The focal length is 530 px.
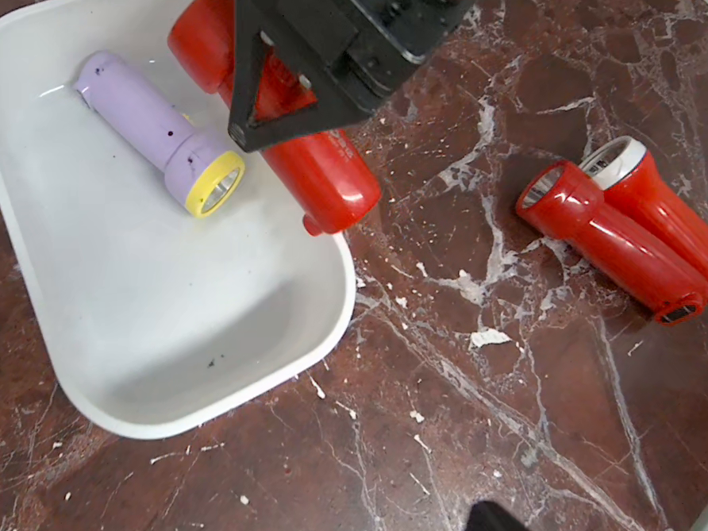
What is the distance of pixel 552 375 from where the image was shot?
0.406 metres

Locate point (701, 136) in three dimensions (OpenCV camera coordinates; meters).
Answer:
(0.271, -0.102, 0.529)

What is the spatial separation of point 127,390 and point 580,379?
295mm

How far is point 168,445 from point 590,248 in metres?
0.305

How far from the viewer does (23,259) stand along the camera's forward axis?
9.17 inches

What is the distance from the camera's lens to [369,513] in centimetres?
33.2

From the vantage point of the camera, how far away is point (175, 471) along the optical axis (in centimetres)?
29.5

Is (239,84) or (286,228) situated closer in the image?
(239,84)

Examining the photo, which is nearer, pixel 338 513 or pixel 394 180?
pixel 338 513

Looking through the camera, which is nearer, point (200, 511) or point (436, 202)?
point (200, 511)

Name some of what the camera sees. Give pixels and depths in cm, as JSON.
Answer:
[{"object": "red flashlight", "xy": [327, 174], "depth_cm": 25.0}, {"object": "white tub", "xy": [187, 421], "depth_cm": 24.4}]

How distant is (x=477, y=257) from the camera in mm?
414

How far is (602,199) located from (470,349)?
5.07 inches

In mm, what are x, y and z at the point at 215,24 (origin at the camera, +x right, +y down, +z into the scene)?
(-61, -101, 226)

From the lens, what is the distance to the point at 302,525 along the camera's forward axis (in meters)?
0.315

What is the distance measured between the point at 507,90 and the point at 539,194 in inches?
3.79

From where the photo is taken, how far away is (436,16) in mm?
187

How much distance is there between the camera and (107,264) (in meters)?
0.309
